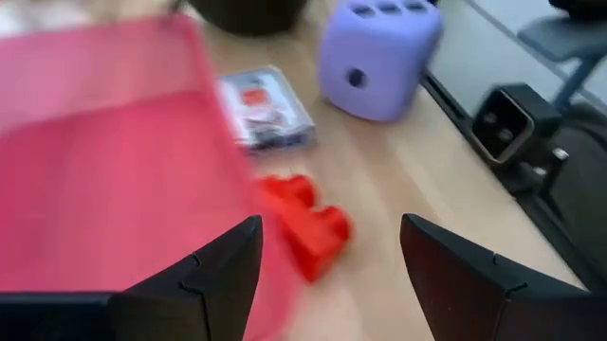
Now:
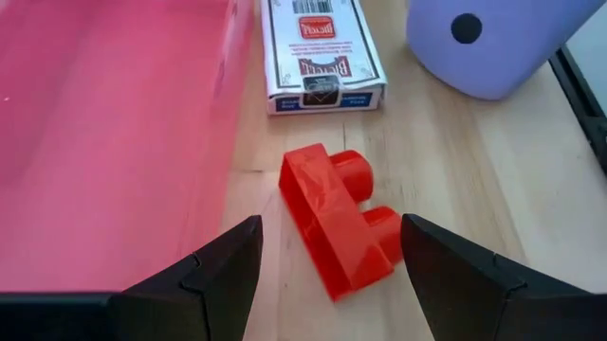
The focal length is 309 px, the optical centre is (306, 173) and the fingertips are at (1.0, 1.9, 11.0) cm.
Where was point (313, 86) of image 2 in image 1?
[262, 137]
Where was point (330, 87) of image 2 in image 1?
[275, 136]
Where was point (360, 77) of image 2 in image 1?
[296, 125]
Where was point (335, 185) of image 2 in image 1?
[289, 198]
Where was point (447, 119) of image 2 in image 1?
[363, 140]
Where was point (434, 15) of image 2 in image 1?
[335, 74]
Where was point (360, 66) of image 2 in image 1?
[294, 118]
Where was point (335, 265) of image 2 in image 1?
[305, 254]
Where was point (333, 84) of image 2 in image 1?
[277, 133]
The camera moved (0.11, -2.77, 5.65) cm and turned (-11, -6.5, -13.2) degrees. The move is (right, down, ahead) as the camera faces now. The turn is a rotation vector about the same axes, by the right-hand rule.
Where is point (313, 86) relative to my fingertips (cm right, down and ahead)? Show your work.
Match in image 1: (262, 137)
Lens distortion: small
Corrected for the turn = (262, 137) rotated by (11, 6.5, 13.2) degrees = (313, 70)
Disparity in y = 70 - 86 = -16 px
Pixels from centre = 70 - 173 = -103 px
Depth = (focal length × move down - pixels from centre × move ahead) / disparity = (309 × (-2.77) - (-103) × 5.65) / (-16) = (-855.93 - (-581.95)) / (-16) = -273.98 / (-16) = 17.1 cm
Right of the camera = (x - centre x) × depth / focal length = (313 - 306) × 17.1 / 309 = 0.4 cm
Down from the camera = (y - centre y) × depth / focal length = (86 - 173) × 17.1 / 309 = -4.8 cm
Offset = (right, down, depth) - fingertips = (0.4, -4.8, 17.1) - (1.0, 1.9, 11.0) = (-0.6, -6.7, 6.1) cm
If I closed now, would that point be between the fingertips? no
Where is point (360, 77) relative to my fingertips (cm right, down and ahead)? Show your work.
Match in image 1: (296, 125)
Lens distortion: small, but the shift is too small to rely on once the turn is undone
Depth by eye ≈ 17.4 cm
Right of the camera = (x - centre x) × depth / focal length = (360 - 306) × 17.4 / 309 = 3.0 cm
Down from the camera = (y - centre y) × depth / focal length = (77 - 173) × 17.4 / 309 = -5.4 cm
Offset = (right, down, depth) - fingertips = (3.0, -5.4, 17.4) - (1.0, 1.9, 11.0) = (2.0, -7.3, 6.4) cm
If I closed now, would that point be between the fingertips? no
